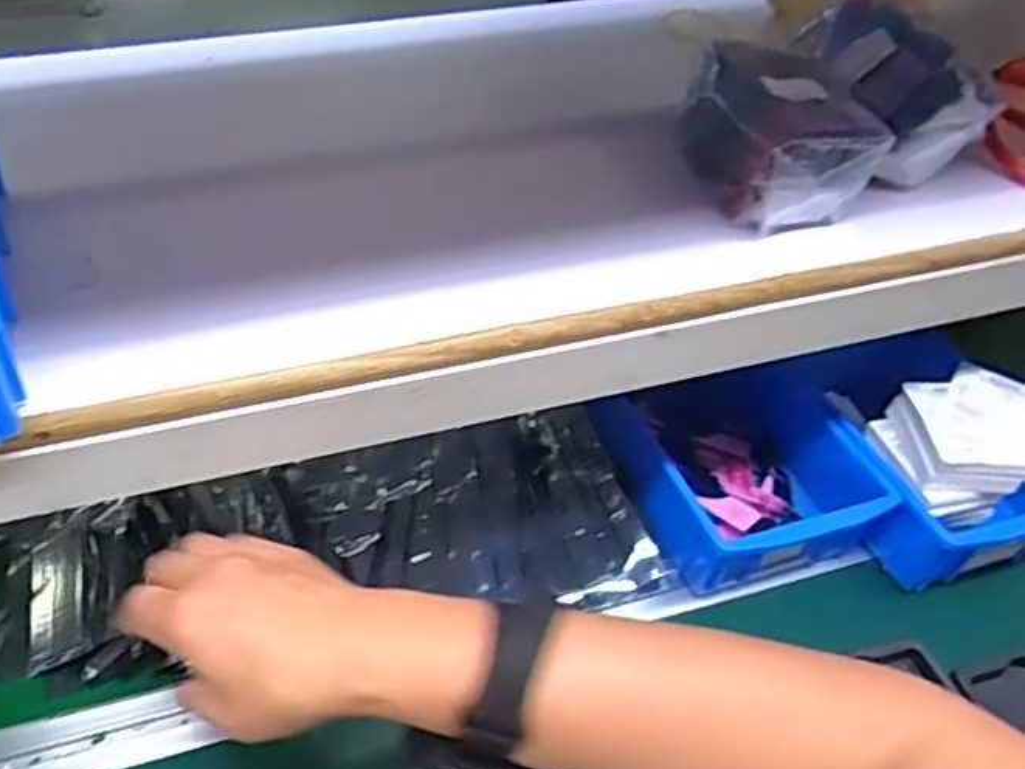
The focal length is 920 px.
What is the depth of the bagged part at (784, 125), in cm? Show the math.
Endpoints: (678, 136), (892, 136)
Actual size ≈ 11.1 cm
Apparent size = 892 - 678 = 214 px
Depth = focal length × actual size / apparent size = 920 × 11.1 / 214 = 47.7 cm
